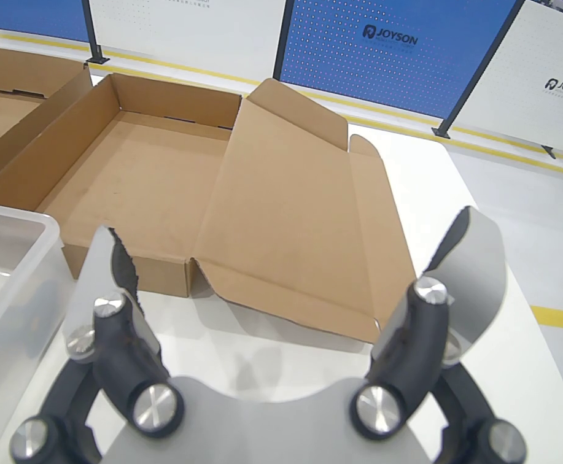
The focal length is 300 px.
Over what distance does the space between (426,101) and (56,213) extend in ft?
8.794

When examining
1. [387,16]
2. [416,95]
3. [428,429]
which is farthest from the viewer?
[416,95]

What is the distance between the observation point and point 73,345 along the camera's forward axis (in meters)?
0.076

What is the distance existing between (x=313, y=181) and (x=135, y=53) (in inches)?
103.33

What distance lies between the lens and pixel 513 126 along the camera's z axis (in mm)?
2366

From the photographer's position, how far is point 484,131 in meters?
2.449

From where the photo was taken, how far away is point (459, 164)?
2.104m

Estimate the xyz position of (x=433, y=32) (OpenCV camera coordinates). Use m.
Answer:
(1.070, -1.396, 1.940)

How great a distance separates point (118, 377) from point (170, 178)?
366mm

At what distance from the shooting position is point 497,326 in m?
0.354

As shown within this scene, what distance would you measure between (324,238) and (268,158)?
13.1 cm

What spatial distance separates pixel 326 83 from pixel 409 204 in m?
2.178

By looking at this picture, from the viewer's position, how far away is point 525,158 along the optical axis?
7.758 ft

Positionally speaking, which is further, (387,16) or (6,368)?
(387,16)

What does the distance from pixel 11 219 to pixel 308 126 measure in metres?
0.410

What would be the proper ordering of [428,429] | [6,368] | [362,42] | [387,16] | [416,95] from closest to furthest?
[6,368], [428,429], [387,16], [362,42], [416,95]

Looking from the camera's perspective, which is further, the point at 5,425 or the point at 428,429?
the point at 428,429

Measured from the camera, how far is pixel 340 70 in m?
2.212

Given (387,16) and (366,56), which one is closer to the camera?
(387,16)

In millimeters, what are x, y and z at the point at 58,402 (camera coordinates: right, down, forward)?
(-56, 43, 71)

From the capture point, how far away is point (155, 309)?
0.947 feet

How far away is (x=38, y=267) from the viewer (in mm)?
199

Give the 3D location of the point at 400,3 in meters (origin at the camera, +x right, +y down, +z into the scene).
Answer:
(0.805, -1.524, 1.832)
